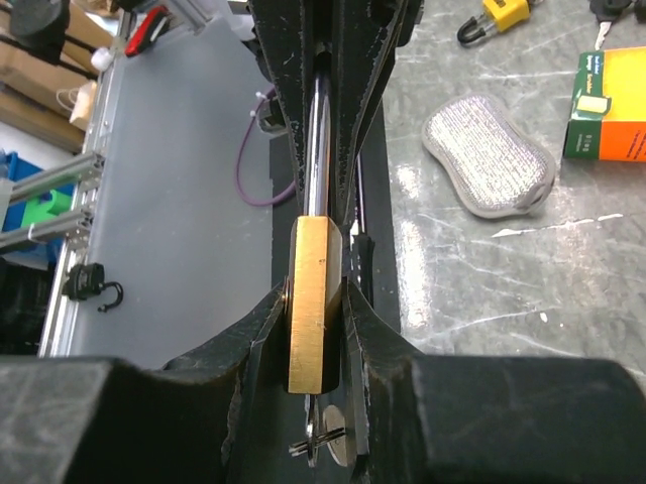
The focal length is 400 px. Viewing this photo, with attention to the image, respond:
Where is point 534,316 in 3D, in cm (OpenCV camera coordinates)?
(18.6, 6.9, 36.0)

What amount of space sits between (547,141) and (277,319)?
397 mm

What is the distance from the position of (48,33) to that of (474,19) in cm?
159.1

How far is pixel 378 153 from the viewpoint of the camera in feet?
1.61

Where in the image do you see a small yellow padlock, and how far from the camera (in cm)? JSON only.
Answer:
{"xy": [502, 14], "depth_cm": 44.3}

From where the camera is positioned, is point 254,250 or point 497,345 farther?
point 254,250

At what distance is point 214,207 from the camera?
0.58m

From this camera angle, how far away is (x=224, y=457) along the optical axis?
2.66 inches

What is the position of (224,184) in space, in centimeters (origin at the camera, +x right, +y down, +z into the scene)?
(-15.6, -8.2, 58.3)

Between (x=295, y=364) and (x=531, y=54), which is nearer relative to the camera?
(x=295, y=364)

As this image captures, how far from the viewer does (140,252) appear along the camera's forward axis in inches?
24.39

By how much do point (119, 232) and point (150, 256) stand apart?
10.3cm

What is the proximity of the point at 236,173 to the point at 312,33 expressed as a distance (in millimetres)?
482

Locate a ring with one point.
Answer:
(326, 439)

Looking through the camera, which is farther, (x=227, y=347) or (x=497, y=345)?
(x=497, y=345)

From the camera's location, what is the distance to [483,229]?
0.40 meters

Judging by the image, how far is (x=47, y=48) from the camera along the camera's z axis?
1.47 meters

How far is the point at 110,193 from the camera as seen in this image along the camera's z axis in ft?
2.32

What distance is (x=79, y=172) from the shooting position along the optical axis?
74.5cm
